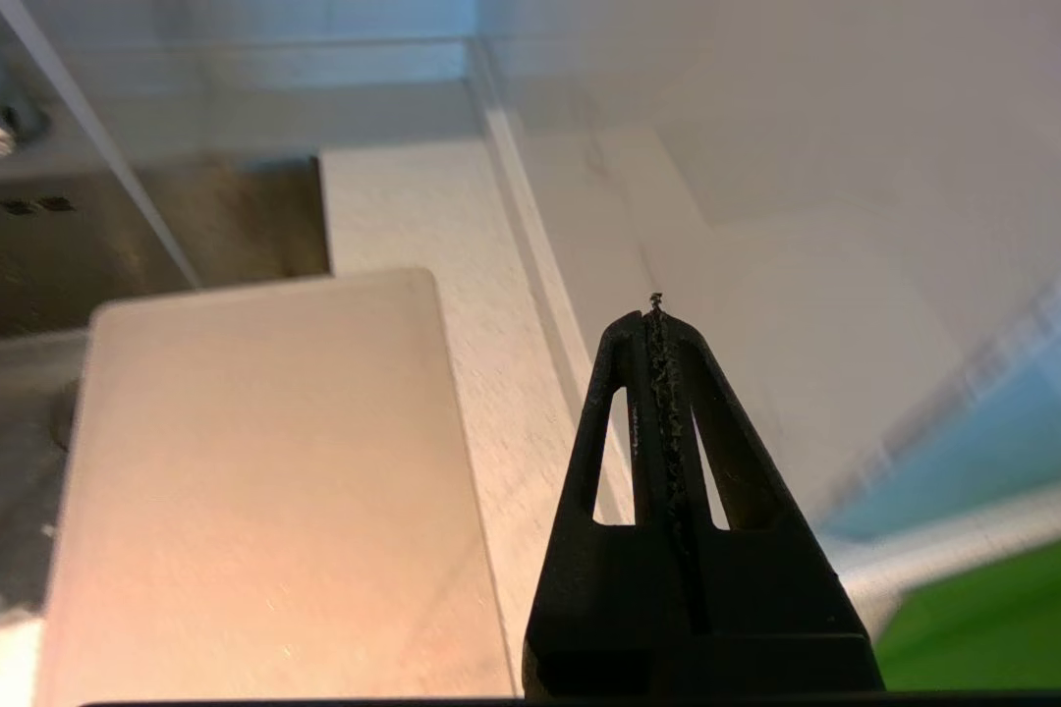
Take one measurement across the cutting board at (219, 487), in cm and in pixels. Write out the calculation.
True span ≈ 24.6 cm
Endpoints: (65, 492), (472, 481)
Apparent span = √((472 - 65)² + (492 - 481)²) = 407 px
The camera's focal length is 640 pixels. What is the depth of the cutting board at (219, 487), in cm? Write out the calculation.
Depth = focal length · true span / apparent span = 640 · 24.6 / 407 = 38.7 cm
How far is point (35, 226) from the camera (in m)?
0.59
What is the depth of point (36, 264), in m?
0.61
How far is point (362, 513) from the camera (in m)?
0.40
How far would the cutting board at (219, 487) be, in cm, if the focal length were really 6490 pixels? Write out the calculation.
Depth = focal length · true span / apparent span = 6490 · 24.6 / 407 = 392.3 cm
